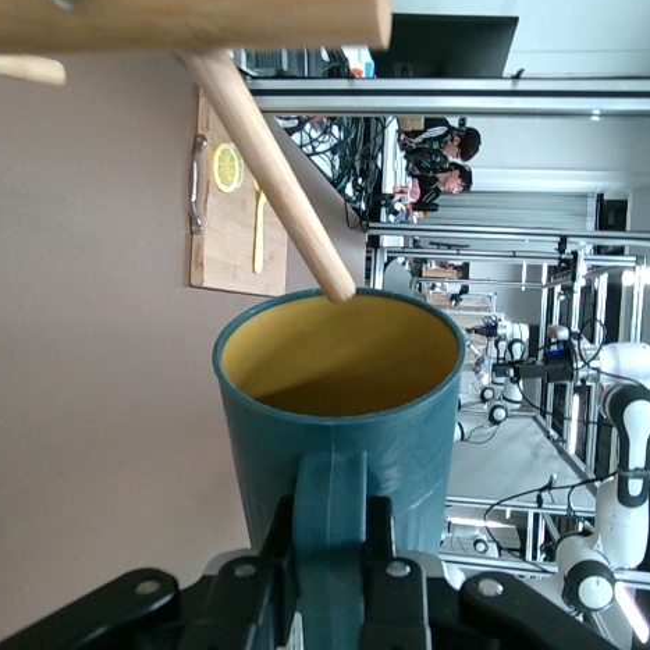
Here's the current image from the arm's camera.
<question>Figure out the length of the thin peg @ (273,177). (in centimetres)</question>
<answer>7.7 centimetres</answer>
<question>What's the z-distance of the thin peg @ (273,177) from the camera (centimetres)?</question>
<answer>13.9 centimetres</answer>
